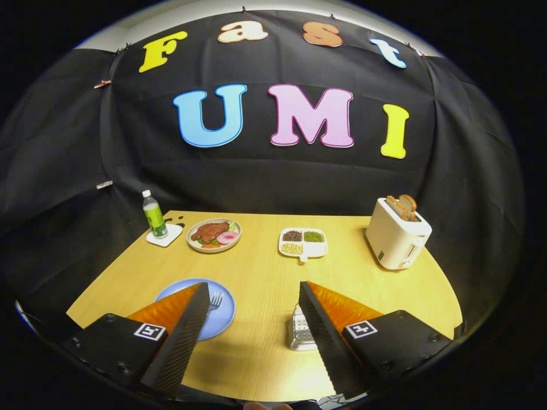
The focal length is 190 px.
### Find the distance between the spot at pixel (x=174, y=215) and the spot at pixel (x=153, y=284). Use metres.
Approximately 0.524 metres.

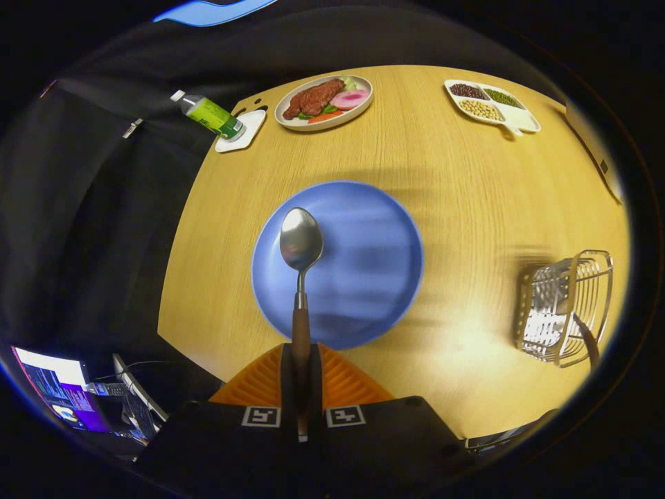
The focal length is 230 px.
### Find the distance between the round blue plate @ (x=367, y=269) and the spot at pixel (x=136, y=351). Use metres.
Approximately 1.185 metres.

